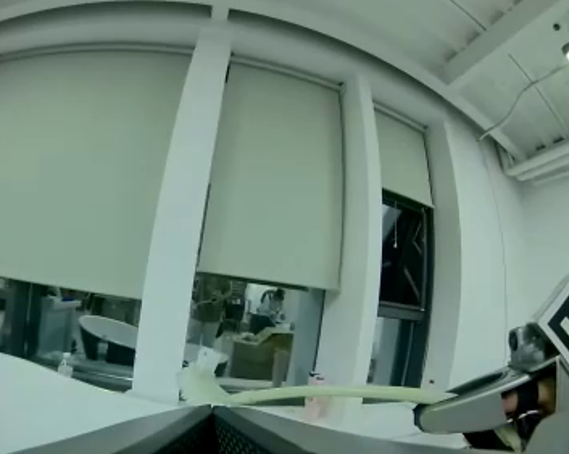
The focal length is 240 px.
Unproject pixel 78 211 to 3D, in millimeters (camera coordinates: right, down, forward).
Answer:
(-957, -122, 904)

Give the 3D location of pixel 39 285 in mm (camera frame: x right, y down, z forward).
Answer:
(-1364, 269, 902)

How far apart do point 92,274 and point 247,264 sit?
745 millimetres

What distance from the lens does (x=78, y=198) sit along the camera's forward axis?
919mm

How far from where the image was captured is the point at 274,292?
139.8 centimetres

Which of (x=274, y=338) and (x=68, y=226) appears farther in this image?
(x=274, y=338)

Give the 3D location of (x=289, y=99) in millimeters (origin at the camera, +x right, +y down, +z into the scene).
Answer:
(56, -811, 1544)

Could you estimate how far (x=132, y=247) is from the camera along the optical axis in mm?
966

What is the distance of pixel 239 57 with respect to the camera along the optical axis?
148.1cm

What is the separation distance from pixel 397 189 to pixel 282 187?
85.8cm

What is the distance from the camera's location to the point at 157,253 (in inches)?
34.77

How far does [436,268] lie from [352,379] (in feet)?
3.627

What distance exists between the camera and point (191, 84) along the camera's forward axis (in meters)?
1.165

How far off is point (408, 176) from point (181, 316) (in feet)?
5.792

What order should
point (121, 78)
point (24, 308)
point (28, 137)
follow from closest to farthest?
point (24, 308), point (28, 137), point (121, 78)

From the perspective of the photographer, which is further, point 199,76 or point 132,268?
point 199,76

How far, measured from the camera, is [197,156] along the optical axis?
106.5 cm

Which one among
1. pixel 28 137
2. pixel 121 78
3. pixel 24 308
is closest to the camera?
pixel 24 308

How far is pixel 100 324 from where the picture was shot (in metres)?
1.004

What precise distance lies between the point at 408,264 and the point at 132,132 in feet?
6.354

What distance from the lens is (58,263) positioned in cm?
80.9

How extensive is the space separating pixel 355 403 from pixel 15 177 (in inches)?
83.42

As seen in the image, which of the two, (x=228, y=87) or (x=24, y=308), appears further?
(x=228, y=87)
